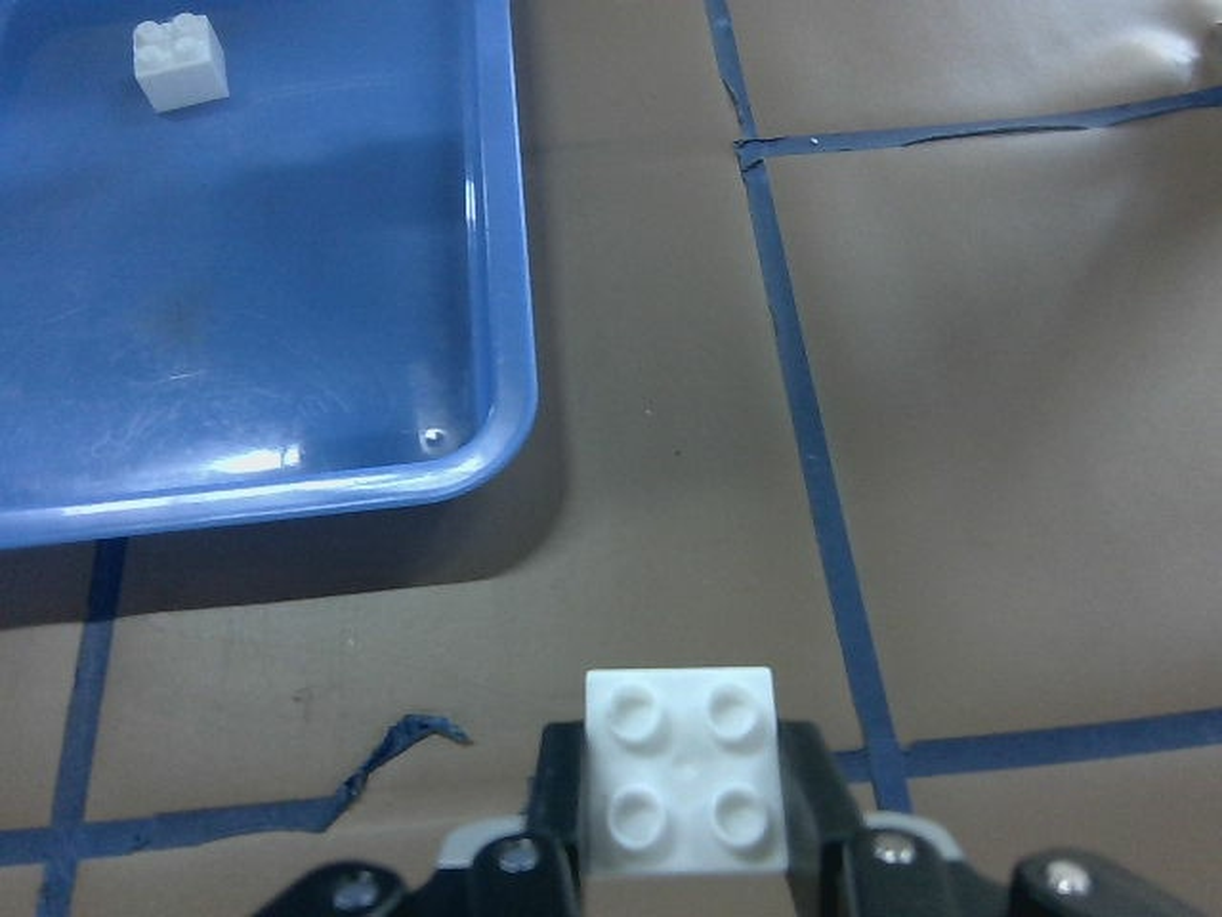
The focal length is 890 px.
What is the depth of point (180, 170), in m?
0.371
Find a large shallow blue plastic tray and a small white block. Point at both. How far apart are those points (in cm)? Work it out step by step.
Large shallow blue plastic tray: at (264, 287), depth ~ 34.1 cm
Small white block: at (680, 740), depth ~ 14.6 cm
Gap across the image ~ 18.4 cm
Depth gap = 34.1 - 14.6 = 19.5 cm
Total distance = sqrt(gap across the image**2 + depth gap**2) = sqrt(18.4**2 + 19.5**2) = 26.8 cm
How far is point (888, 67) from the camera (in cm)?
38.4
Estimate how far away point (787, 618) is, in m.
0.276
